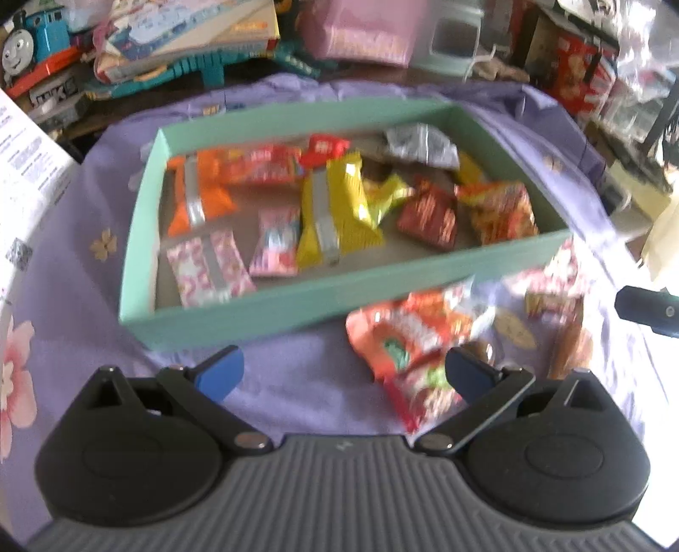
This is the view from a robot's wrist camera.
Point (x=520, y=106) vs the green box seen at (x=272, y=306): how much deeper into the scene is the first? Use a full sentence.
From the camera, point (x=520, y=106) is more distant than the green box seen at (x=272, y=306) by 27.9 centimeters.

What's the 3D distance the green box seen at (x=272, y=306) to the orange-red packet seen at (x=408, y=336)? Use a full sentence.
The green box seen at (x=272, y=306) and the orange-red packet seen at (x=408, y=336) sit about 9.8 centimeters from each other.

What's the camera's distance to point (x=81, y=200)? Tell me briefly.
From the lens, point (x=81, y=200) is about 29.0 centimeters away.

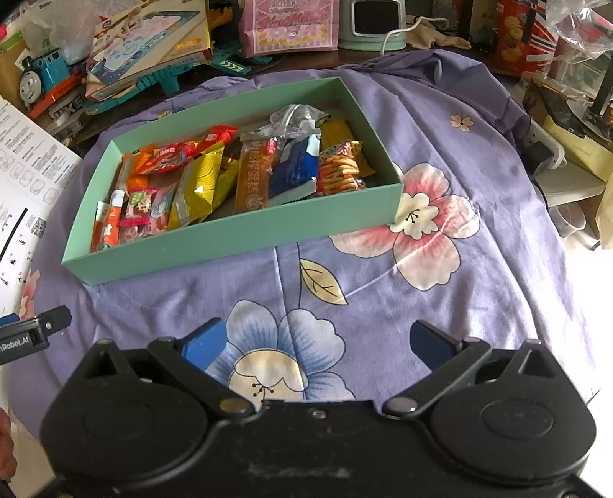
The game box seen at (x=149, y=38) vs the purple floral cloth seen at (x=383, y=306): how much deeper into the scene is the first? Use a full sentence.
From the camera, the game box seen at (x=149, y=38) is more distant than the purple floral cloth seen at (x=383, y=306) by 16.2 centimeters.

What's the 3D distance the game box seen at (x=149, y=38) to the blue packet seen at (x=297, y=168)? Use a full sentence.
The game box seen at (x=149, y=38) and the blue packet seen at (x=297, y=168) sit about 54.1 centimeters from each other.

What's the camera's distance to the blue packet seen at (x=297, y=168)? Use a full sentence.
From the lens, the blue packet seen at (x=297, y=168) is about 26.0 centimeters away.

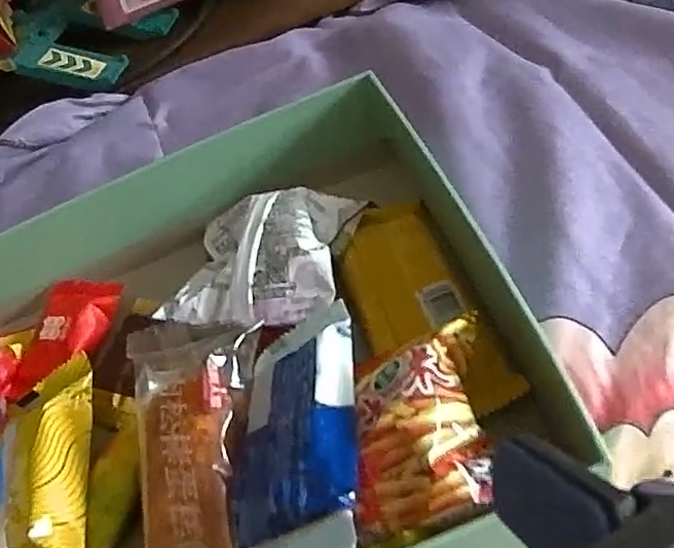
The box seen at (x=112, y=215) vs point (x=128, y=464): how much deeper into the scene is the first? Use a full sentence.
From the camera, the box seen at (x=112, y=215) is more distant than point (x=128, y=464) by 8.9 centimeters.

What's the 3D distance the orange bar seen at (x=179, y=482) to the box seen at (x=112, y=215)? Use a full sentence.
The orange bar seen at (x=179, y=482) and the box seen at (x=112, y=215) sit about 17.3 centimeters from each other.

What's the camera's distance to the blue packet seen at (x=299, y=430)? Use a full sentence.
From the lens, the blue packet seen at (x=299, y=430) is about 25.0 centimeters away.

